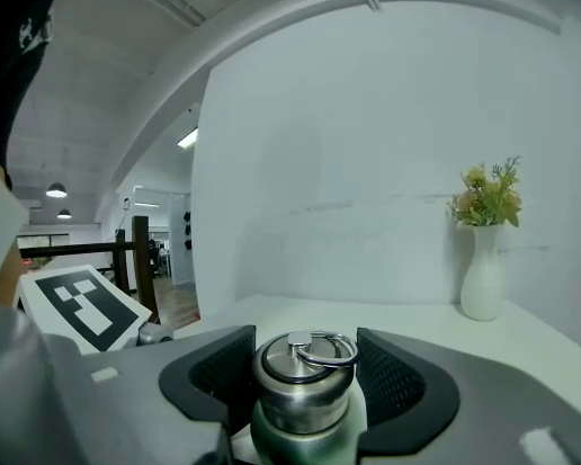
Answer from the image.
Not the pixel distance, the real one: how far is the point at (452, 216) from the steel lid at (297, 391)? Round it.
The segment joining the point at (452, 216) and the steel lid at (297, 391) has a length of 50 cm.

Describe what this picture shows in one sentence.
A gripper with black fingers is around a green bottle with a metallic lid and a ring handle, with a white vase of flowers on a white surface against a white wall and an indoor space with hanging lamps to the left.

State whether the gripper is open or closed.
Partly open, around a bottle

